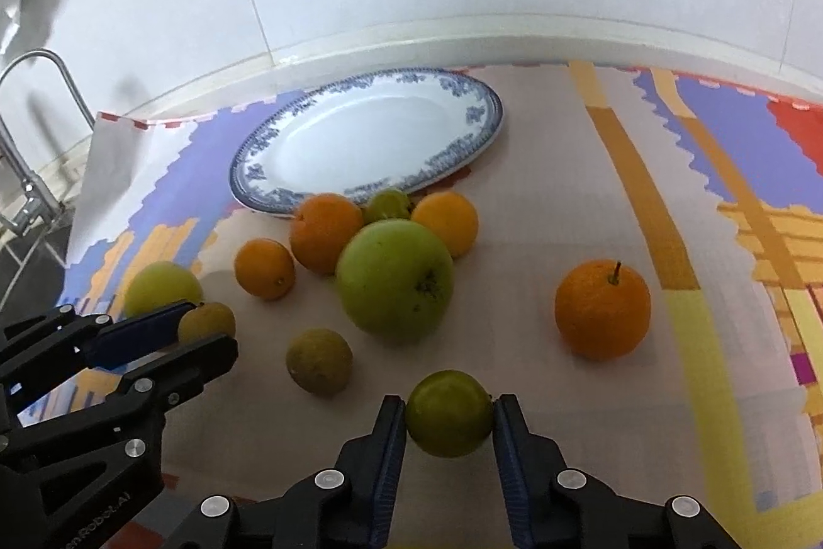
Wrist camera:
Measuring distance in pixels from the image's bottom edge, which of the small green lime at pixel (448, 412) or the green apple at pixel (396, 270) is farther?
the green apple
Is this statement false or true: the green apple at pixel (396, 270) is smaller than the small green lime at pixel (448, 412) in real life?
false
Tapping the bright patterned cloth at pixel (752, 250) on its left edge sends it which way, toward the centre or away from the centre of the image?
away from the centre
